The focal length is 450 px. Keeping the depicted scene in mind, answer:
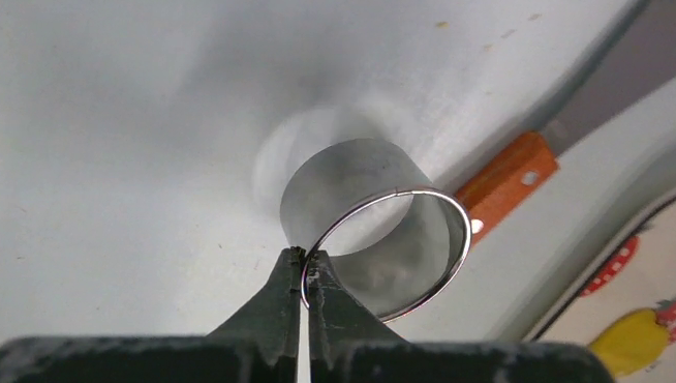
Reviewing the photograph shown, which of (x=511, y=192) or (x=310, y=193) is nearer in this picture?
(x=310, y=193)

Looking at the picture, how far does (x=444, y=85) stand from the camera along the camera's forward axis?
170 millimetres

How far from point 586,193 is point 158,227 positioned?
8.30 inches

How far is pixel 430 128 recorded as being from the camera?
0.589ft

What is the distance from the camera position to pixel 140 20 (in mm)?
123

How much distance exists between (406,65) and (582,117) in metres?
0.10

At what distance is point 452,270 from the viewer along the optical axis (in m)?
0.16

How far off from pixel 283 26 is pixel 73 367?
0.12 metres

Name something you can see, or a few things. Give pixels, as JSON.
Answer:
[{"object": "metal ring cutter", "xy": [377, 226]}]

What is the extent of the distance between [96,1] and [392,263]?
13.0 cm

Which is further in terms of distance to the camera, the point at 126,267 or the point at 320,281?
the point at 126,267

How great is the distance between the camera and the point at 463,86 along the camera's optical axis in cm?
17.4

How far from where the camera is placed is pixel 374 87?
0.16 meters

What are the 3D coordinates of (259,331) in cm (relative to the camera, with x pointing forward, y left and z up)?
(8.0, 1.4, -2.6)

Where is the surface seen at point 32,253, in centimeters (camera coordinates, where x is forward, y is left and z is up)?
(14.9, 10.8, -2.2)

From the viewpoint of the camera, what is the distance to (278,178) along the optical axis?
0.17 m

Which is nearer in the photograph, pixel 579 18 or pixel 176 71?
pixel 176 71

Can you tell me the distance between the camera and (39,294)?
0.522 ft
